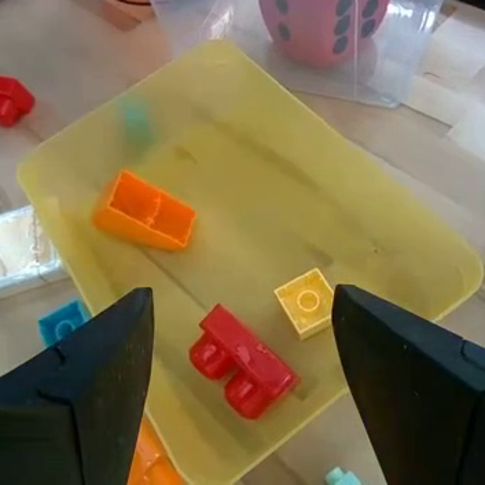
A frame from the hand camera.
Q1. In the camera image, which way does the gripper travel when it goes straight from the orange block at (140, 215) over to the red block at (230, 349): left or right?
A1. Right

Q2. If the orange block at (140, 215) is the target, is a leftward correction in the camera view the wrong move?
A2. No

Q3. If you read the image row by row starting at the top edge, which of the orange block at (140, 215) or the red block at (230, 349) comes up first?
A3. The orange block

